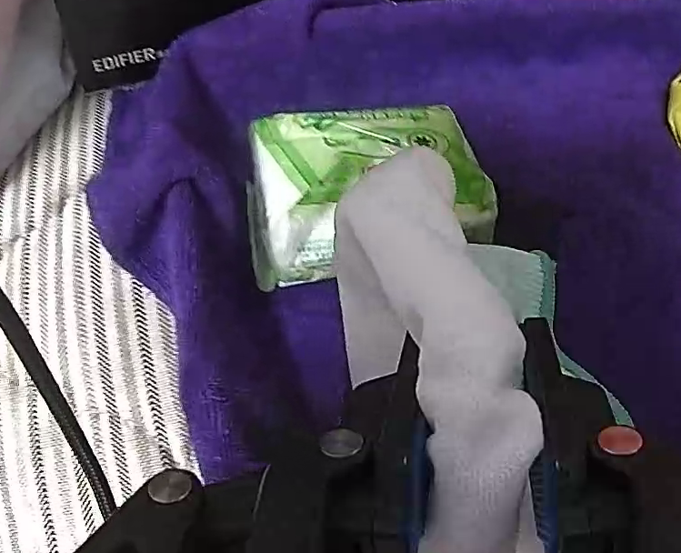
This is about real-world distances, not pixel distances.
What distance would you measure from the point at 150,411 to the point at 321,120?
11.1 centimetres

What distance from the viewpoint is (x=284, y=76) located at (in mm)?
199

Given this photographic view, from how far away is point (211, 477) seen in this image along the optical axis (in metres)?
0.128

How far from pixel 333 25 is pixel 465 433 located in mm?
167

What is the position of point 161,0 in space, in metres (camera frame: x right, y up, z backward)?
(-0.077, 0.104, -0.196)

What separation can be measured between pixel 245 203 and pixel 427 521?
12.4 cm

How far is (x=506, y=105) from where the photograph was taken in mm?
221

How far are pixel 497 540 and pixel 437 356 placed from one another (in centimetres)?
3.3

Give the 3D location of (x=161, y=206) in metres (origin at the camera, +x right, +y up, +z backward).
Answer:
(-0.054, 0.019, -0.161)

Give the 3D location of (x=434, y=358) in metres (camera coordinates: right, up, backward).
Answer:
(0.015, -0.014, -0.093)

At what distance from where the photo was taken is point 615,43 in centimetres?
22.5

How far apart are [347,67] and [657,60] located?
0.528 feet

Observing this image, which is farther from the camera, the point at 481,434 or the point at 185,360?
the point at 185,360

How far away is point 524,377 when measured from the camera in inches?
3.83

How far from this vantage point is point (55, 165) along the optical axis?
214 millimetres

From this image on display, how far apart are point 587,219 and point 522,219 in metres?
0.027

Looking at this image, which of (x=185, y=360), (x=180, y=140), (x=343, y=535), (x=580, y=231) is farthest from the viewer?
(x=580, y=231)

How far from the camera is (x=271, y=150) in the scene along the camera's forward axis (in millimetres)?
179

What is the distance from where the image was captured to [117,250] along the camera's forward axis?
6.29 inches

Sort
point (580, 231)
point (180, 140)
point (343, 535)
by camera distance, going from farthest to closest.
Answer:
point (580, 231)
point (180, 140)
point (343, 535)

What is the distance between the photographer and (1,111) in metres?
0.194

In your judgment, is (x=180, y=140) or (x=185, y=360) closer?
(x=185, y=360)

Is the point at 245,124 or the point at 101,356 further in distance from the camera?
the point at 245,124
